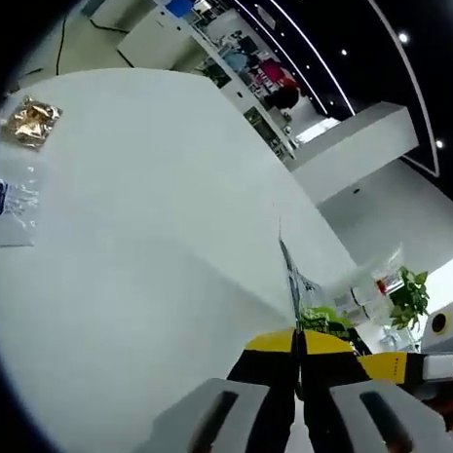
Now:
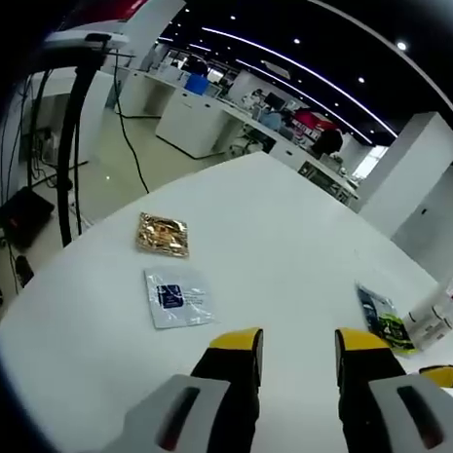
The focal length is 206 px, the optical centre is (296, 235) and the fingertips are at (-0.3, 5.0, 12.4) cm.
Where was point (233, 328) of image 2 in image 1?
[53, 261]
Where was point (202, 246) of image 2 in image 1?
[67, 141]
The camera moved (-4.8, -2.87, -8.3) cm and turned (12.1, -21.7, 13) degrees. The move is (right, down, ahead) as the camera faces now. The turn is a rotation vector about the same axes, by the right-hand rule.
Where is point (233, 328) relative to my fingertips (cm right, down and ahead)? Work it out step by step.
In image 1: (53, 261)
Lens distortion: too large to triangulate
Depth ≈ 17.1 cm
Right of the camera ≈ -5.9 cm
Down from the camera ≈ 8.6 cm
From the fingertips = (right, down, depth) − fingertips = (-5.9, 8.6, 17.1) − (-0.3, 5.0, 12.4) = (-5.6, 3.6, 4.7) cm
If I closed now, would that point be between the fingertips? no
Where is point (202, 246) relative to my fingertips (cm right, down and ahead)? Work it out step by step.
In image 1: (67, 141)
Lens distortion: too large to triangulate
Depth ≈ 22.9 cm
Right of the camera ≈ -11.3 cm
Down from the camera ≈ 1.4 cm
From the fingertips = (right, down, depth) − fingertips = (-11.3, 1.4, 22.9) − (-0.3, 5.0, 12.4) = (-11.0, -3.6, 10.5) cm
If I closed now, would that point be between the fingertips? no
